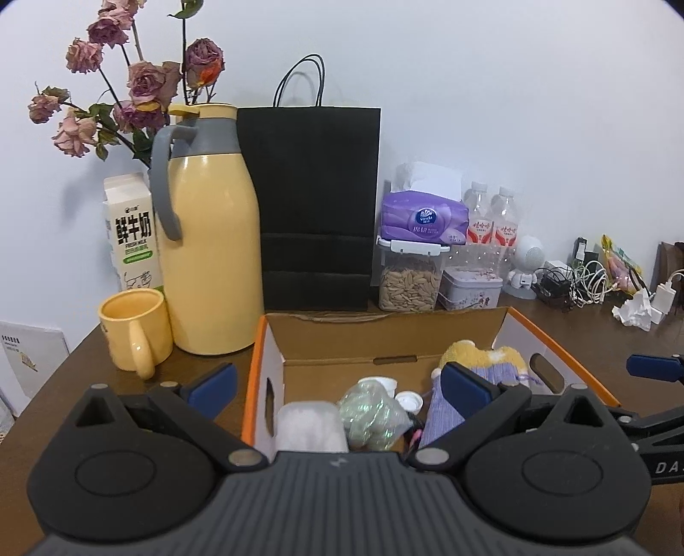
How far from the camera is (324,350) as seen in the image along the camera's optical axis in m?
0.38

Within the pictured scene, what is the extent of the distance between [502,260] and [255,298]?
499mm

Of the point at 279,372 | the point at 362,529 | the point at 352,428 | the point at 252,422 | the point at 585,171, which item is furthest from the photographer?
the point at 585,171

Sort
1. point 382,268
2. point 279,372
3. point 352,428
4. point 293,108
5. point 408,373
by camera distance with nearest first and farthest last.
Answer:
point 352,428
point 279,372
point 408,373
point 293,108
point 382,268

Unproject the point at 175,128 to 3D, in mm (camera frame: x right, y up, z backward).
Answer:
(-169, 162, -268)

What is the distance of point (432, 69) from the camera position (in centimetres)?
49.5

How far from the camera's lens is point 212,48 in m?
0.32

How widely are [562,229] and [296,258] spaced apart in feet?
2.10

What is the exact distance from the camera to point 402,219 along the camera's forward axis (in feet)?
1.55

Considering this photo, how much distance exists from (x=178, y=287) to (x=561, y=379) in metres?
0.46

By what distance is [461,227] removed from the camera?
1.517ft

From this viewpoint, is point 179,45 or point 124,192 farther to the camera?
point 179,45

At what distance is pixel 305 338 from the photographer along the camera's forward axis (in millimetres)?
373

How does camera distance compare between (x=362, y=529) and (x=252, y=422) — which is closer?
(x=362, y=529)

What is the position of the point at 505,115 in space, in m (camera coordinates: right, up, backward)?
(0.348, 0.357, -0.535)

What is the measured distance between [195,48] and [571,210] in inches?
33.12

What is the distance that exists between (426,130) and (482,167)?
0.14 metres

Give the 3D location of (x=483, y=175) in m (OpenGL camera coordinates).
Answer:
(0.296, 0.227, -0.584)

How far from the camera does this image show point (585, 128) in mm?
542

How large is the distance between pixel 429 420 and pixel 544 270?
1.824 ft

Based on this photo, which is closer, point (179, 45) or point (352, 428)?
point (352, 428)

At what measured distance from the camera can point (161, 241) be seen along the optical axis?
1.116 ft

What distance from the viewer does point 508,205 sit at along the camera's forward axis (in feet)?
1.90
